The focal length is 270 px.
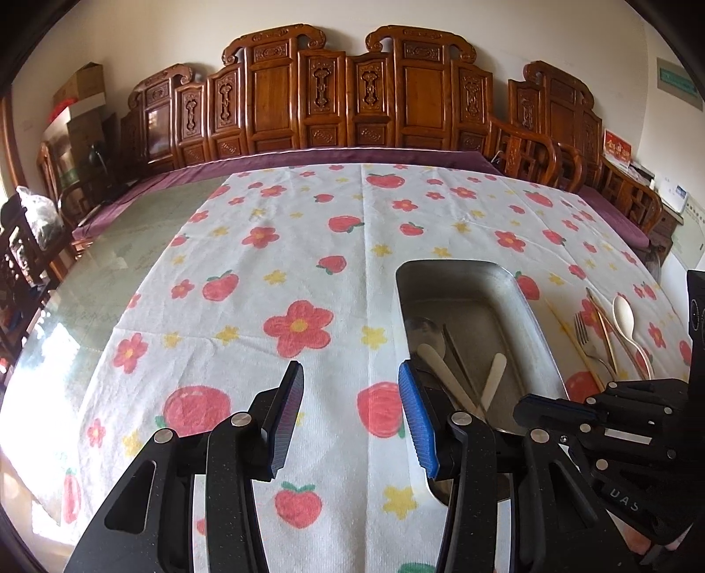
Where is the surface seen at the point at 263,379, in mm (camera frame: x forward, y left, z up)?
(224, 79, -71)

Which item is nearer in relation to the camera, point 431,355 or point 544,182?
point 431,355

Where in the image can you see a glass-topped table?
[109,274]

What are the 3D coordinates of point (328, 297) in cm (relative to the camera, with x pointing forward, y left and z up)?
(29.2, 2.6, 0.3)

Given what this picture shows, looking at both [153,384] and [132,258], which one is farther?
[132,258]

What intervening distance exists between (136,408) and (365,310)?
0.264 metres

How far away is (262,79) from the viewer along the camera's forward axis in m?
0.916

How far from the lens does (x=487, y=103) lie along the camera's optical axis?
3.029 ft

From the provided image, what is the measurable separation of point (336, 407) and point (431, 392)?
131mm

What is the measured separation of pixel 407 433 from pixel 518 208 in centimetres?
49.6

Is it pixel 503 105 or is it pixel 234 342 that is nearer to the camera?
pixel 234 342

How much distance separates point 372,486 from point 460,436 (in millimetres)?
131

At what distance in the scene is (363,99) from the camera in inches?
38.48

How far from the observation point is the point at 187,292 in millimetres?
302

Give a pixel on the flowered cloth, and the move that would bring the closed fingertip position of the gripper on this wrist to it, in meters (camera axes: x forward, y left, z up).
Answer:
[287,264], offset (0.202, 0.081, 0.080)

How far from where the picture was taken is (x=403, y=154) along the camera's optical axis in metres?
0.986

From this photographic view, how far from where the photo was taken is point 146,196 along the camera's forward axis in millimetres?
595

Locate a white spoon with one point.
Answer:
(626, 318)

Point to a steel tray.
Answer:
[525, 310]

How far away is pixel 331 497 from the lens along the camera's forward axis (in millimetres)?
156

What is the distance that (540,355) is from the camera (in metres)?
0.184
